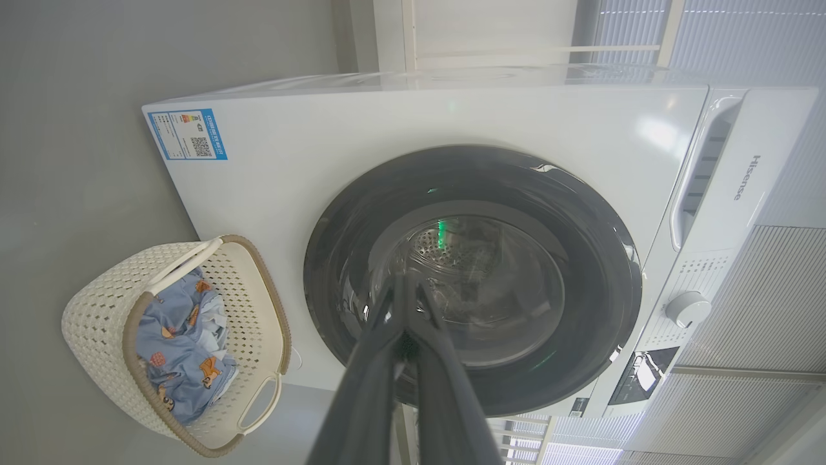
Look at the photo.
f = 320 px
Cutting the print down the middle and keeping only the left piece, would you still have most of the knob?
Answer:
no
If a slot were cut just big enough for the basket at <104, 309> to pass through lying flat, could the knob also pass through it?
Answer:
yes
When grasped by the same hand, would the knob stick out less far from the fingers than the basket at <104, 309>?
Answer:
yes
